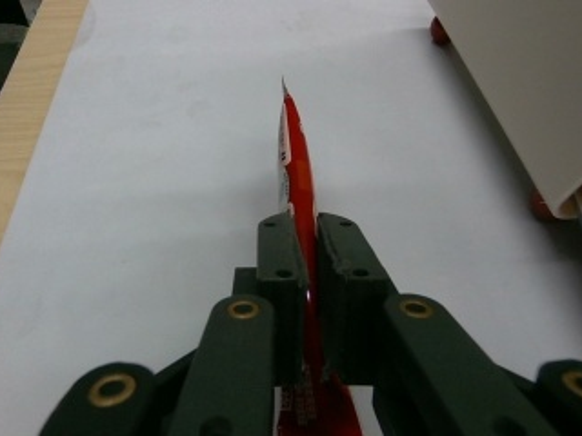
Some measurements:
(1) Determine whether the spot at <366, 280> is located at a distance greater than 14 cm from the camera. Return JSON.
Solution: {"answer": false}
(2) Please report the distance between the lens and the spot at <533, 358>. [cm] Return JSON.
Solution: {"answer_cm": 12.5}
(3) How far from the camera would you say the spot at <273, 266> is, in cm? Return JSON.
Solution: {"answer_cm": 8.0}
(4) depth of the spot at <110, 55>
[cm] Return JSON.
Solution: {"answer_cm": 20.4}
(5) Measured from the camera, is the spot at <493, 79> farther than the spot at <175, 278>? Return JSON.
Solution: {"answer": true}
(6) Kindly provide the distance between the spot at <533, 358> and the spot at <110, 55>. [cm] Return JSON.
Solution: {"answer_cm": 23.0}
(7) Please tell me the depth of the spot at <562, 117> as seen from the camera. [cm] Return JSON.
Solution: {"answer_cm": 13.0}
